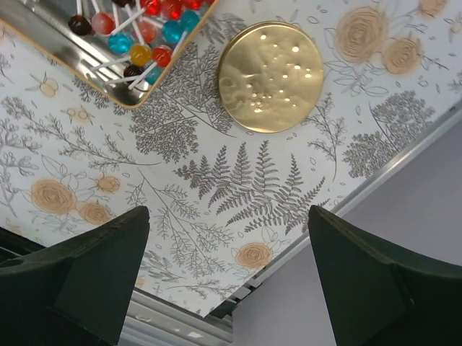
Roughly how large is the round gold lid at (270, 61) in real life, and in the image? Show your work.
Actual span ≈ 8.2 cm
Endpoints: (270, 21), (270, 132)
Span in the image = 132 - 21 = 111 px
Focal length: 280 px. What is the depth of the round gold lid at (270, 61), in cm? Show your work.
Depth = focal length · actual span / span in the image = 280 · 8.2 / 111 = 20.7 cm
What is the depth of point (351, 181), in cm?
28.4
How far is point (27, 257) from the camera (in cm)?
8.1
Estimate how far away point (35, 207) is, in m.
0.27
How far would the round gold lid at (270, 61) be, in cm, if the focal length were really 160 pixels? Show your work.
Depth = focal length · actual span / span in the image = 160 · 8.2 / 111 = 11.8 cm
